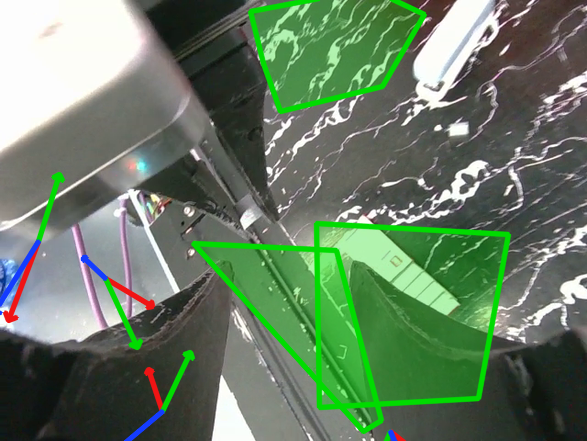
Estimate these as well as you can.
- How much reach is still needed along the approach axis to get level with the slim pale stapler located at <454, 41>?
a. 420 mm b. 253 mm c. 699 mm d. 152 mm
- b
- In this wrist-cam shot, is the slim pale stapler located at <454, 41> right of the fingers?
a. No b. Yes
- b
